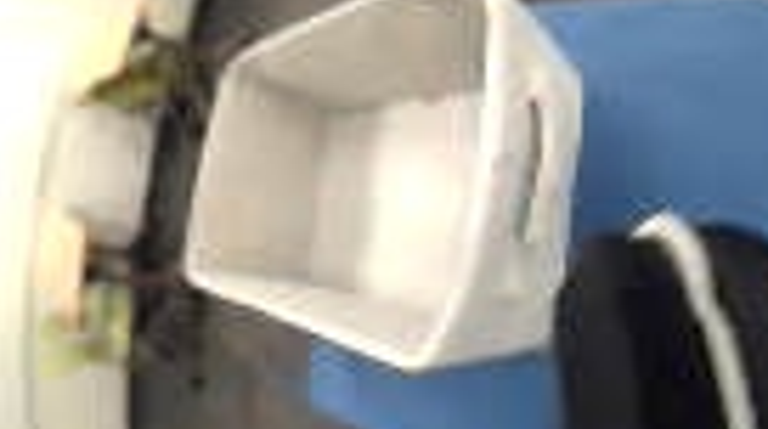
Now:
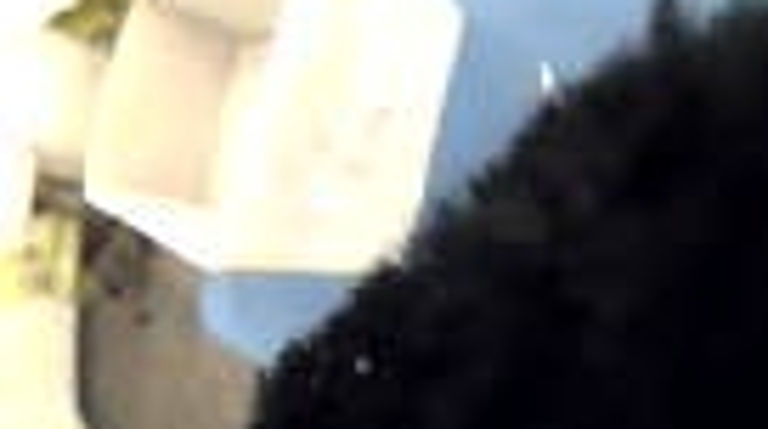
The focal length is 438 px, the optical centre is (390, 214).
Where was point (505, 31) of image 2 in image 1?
[617, 103]
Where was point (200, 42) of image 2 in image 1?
[292, 115]
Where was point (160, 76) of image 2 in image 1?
[257, 151]
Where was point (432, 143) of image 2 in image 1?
[565, 215]
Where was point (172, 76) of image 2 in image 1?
[269, 151]
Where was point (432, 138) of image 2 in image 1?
[565, 210]
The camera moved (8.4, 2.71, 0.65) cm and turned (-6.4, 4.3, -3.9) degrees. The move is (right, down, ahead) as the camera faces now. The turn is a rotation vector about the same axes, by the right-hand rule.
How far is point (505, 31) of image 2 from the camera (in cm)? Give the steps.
Same point in image 1: (617, 103)
Lens distortion: too large to triangulate
Depth: about 31.9 cm
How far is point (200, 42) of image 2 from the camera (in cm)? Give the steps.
Same point in image 1: (292, 115)
Lens distortion: too large to triangulate
Depth: about 48.3 cm
